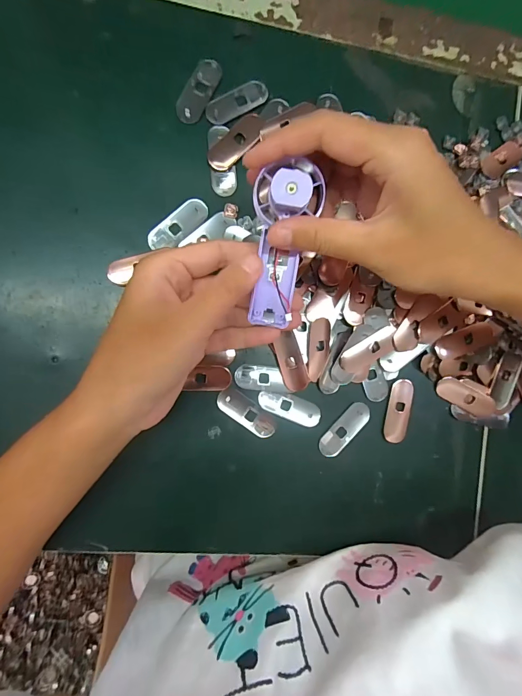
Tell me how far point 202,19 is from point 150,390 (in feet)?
0.917

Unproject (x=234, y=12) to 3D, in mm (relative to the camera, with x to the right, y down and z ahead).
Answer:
(-20, -253, 278)

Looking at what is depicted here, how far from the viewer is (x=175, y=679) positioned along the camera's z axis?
0.223 meters

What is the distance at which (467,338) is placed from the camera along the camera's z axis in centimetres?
28.6

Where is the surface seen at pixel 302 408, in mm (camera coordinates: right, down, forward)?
(32, 47, 282)

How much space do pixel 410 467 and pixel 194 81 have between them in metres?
0.339

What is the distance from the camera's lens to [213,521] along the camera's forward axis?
283 mm

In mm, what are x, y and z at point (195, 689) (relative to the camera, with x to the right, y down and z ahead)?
(-38, 198, 213)

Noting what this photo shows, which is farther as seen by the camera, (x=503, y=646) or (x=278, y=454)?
(x=278, y=454)

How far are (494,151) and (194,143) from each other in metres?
0.245

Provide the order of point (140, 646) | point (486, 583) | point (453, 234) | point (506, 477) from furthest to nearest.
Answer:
point (506, 477)
point (140, 646)
point (486, 583)
point (453, 234)

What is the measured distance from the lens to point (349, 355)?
28.4 cm

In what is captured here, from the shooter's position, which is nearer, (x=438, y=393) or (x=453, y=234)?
(x=453, y=234)

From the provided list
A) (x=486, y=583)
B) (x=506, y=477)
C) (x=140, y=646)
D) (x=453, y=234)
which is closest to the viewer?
(x=453, y=234)

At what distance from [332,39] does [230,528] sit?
15.28 inches

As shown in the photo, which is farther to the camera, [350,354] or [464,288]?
[350,354]

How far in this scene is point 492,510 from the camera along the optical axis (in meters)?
0.341

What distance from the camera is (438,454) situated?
30.2 cm

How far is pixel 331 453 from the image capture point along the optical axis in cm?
28.6

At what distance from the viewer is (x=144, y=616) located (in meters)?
0.305

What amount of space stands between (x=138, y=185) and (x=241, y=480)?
9.11 inches

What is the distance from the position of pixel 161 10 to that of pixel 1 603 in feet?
1.370

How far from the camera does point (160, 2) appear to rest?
270 mm
